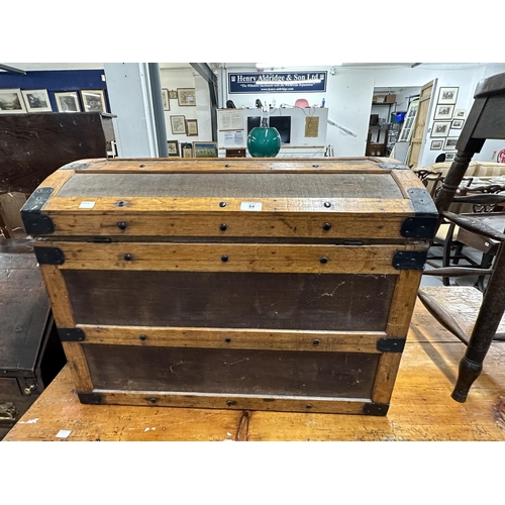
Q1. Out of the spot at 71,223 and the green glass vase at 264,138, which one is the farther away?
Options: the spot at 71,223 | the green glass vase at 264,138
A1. the green glass vase at 264,138

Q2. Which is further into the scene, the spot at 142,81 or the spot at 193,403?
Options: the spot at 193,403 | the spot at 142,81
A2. the spot at 142,81

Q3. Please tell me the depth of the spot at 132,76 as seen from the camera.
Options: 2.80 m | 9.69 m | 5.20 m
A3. 2.80 m

